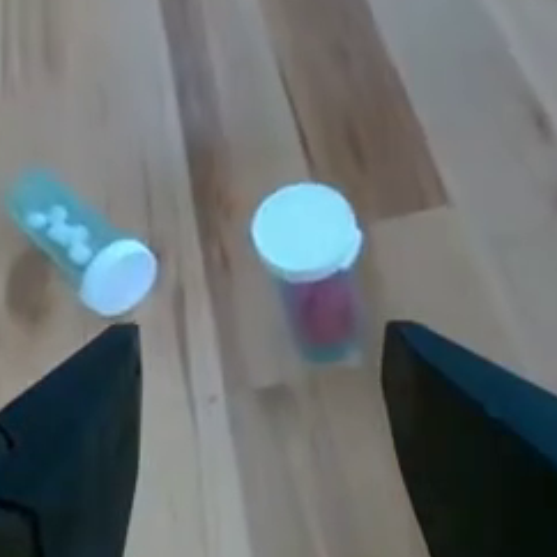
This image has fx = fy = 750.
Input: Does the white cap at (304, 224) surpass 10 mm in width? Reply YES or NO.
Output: YES
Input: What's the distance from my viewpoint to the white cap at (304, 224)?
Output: 18.9 cm
